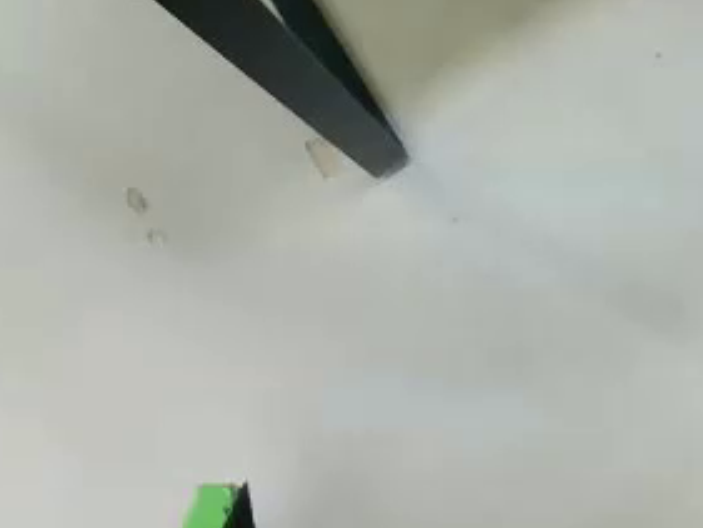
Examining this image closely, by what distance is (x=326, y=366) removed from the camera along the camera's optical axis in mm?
252

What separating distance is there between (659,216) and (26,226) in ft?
0.641

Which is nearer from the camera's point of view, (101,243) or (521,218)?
(521,218)

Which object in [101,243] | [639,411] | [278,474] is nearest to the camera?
[639,411]

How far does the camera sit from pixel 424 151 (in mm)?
251

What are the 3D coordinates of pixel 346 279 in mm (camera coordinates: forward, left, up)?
(253, 2, -4)

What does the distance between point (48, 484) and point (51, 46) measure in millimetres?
142

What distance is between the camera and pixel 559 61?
0.800ft

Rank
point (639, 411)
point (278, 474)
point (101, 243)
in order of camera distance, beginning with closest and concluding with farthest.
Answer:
point (639, 411) → point (278, 474) → point (101, 243)

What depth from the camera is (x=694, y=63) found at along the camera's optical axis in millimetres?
233

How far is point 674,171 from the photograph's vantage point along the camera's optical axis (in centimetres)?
23.2

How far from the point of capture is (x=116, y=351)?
0.887 feet

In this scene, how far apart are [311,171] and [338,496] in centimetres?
9.2

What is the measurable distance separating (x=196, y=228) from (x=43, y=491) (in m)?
0.098

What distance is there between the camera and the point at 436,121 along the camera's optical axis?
0.824ft

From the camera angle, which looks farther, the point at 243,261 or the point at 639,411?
the point at 243,261

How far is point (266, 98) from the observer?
0.873ft

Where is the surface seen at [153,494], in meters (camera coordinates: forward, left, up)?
(0.262, 0.060, -0.068)

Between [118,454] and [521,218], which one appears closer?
[521,218]

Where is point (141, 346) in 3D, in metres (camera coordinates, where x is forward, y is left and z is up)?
(0.268, 0.064, -0.025)

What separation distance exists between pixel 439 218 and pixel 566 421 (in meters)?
0.065

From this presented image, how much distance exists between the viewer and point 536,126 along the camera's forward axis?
244mm

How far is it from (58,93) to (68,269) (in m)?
0.058
